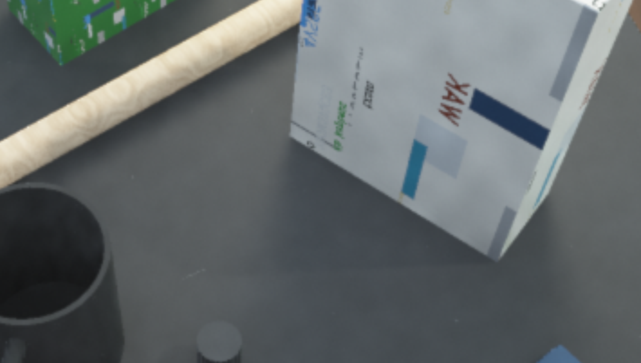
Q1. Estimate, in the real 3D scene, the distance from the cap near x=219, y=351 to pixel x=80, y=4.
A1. Approx. 246 mm

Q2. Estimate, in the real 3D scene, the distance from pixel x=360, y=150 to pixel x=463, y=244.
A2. Approx. 83 mm

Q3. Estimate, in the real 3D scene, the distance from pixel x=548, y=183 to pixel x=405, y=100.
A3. Approx. 114 mm

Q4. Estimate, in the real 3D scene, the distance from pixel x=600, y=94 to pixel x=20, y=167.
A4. Approx. 371 mm

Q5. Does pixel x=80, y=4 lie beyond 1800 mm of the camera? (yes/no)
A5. No

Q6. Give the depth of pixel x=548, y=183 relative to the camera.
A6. Approx. 710 mm

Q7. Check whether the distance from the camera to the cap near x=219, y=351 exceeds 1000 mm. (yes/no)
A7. No

